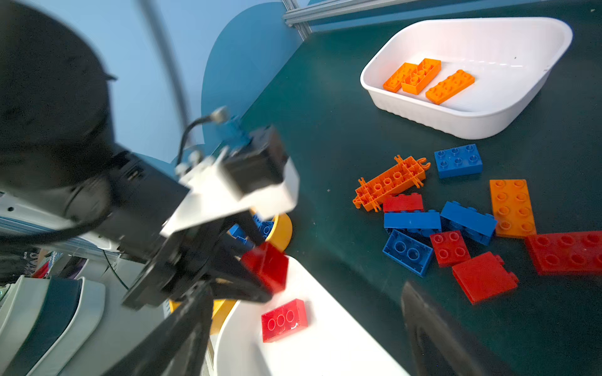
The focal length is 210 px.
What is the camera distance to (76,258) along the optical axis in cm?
66.4

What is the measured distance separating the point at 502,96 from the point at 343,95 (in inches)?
11.37

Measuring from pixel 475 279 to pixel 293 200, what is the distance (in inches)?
8.08

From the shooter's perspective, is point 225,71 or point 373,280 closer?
point 373,280

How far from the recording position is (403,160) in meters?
0.343

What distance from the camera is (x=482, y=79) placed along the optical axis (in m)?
0.340

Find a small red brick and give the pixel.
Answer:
(265, 265)

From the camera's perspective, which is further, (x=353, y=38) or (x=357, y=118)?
(x=353, y=38)

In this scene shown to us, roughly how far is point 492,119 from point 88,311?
92.4 centimetres

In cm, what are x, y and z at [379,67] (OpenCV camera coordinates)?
(15.2, -19.2, 41.7)

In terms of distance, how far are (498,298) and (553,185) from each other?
0.443ft

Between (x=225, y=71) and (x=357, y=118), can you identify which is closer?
(x=357, y=118)

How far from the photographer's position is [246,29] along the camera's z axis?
703 mm

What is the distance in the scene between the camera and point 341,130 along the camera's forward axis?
45.4cm

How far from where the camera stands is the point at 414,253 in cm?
26.0

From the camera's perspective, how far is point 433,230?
25.9 centimetres

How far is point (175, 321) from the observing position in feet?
0.230

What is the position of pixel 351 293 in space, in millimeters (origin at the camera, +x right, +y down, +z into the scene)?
(67, 154, 285)
